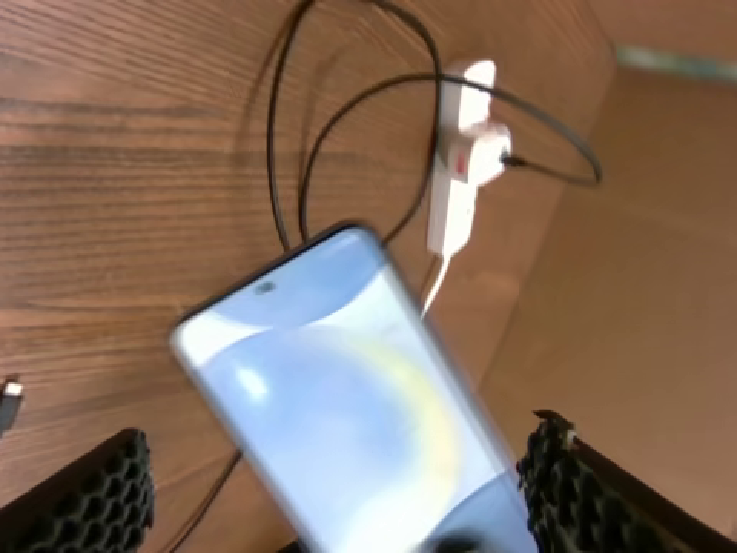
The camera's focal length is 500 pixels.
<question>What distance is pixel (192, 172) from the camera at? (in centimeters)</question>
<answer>30.0 centimeters</answer>
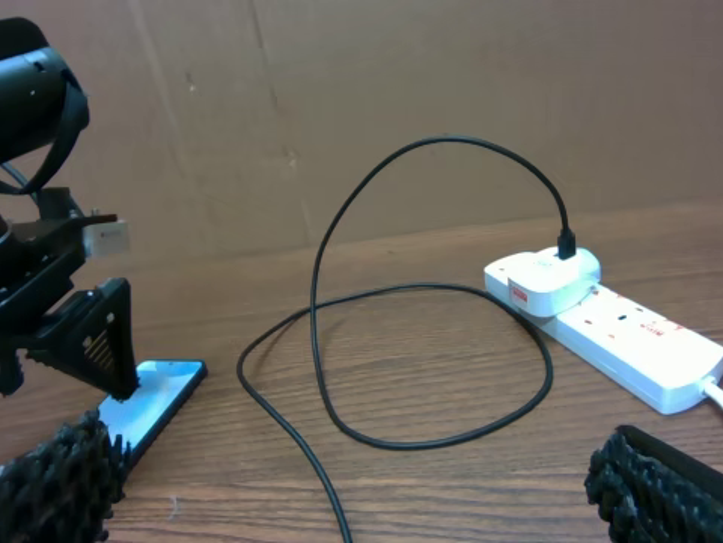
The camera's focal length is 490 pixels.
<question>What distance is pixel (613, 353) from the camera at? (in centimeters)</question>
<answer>32.9 centimeters</answer>
